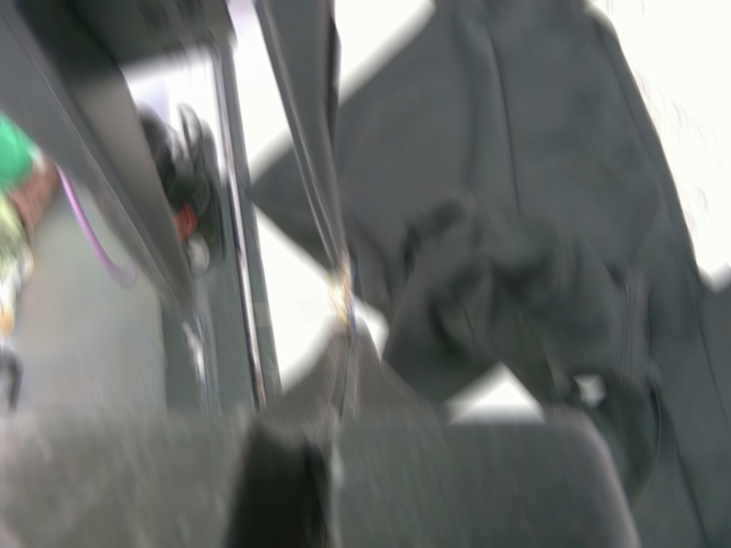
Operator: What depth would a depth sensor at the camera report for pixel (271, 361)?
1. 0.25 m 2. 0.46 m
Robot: 2
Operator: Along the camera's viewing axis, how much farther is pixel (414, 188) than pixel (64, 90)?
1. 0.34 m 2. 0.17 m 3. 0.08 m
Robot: 1
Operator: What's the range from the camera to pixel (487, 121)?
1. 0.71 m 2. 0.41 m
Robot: 2
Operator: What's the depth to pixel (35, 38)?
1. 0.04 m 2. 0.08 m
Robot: 2
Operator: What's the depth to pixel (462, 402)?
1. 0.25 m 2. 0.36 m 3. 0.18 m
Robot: 2
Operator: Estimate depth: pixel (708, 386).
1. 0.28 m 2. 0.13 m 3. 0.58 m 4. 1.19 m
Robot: 1
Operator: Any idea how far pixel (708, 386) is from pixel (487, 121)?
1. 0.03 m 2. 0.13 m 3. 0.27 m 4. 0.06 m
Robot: 3
